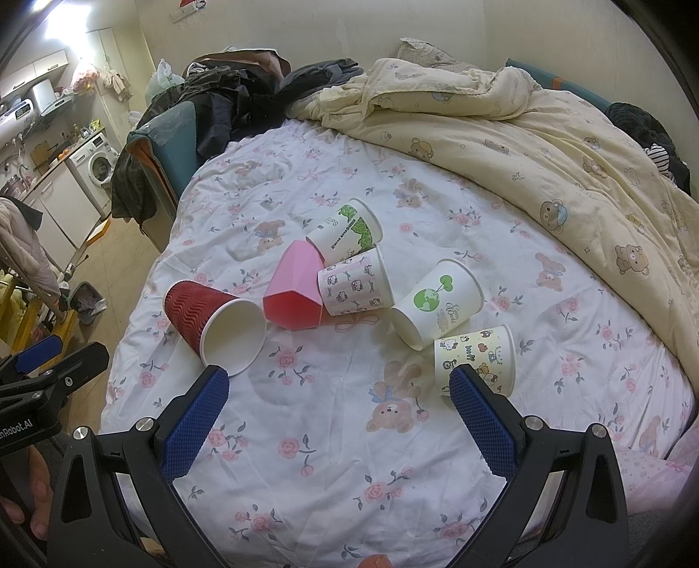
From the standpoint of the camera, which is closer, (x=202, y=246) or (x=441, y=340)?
(x=441, y=340)

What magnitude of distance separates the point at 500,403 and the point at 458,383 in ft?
0.087

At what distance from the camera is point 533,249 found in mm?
311

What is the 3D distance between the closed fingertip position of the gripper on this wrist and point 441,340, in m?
0.135

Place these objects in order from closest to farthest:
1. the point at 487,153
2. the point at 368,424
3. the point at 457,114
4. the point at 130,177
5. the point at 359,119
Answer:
the point at 368,424
the point at 487,153
the point at 457,114
the point at 359,119
the point at 130,177

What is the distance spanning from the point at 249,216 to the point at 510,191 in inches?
17.69

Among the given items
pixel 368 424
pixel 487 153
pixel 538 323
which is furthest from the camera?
pixel 487 153

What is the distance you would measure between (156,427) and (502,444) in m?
0.108

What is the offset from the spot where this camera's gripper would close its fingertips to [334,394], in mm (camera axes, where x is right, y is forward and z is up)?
(-6, 125, -67)

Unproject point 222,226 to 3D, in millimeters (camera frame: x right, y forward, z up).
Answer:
(-213, 449, 116)

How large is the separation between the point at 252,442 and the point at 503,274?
0.353 metres

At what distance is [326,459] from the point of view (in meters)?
0.209

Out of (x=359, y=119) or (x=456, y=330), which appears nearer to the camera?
(x=456, y=330)

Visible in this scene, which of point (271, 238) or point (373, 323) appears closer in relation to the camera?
point (373, 323)

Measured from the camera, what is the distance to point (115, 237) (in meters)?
1.540

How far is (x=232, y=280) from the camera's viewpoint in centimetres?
36.5

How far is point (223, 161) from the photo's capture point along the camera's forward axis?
58.3cm

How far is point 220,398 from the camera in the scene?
0.327 ft

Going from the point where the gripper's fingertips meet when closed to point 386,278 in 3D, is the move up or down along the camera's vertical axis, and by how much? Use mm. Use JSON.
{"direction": "up", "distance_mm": 48}

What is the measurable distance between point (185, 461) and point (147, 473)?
0.079ft

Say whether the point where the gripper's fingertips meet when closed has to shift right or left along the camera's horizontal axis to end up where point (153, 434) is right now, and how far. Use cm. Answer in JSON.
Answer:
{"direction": "left", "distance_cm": 5.8}

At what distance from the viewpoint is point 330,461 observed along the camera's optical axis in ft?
0.681

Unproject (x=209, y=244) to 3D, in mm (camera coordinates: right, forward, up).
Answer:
(-207, 393, 75)

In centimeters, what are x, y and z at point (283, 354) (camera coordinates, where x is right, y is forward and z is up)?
(-6.2, 28.8, -7.1)

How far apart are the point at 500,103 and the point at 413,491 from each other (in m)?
0.726

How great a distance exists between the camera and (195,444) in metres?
0.073

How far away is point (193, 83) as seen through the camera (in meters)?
0.610
